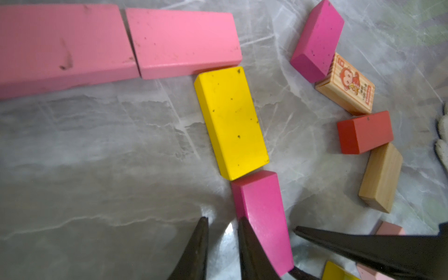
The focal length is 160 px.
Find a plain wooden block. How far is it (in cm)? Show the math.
Pixel: (380, 178)
Opposite edges: (373, 208), (389, 142)
Size in pixels = √((389 - 373)² + (208 - 142)²) = 68 px
True size ≈ 6.4 cm
Depth = focal length · true size / size in pixels = 160 · 6.4 / 68 = 15.1 cm
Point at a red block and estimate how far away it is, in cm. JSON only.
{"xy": [365, 132], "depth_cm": 14.3}
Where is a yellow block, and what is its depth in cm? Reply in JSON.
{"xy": [231, 121], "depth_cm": 9.4}
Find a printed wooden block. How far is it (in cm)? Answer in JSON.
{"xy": [346, 89], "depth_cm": 13.6}
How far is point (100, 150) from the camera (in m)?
0.081
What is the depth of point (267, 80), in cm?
12.3
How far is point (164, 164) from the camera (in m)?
0.092
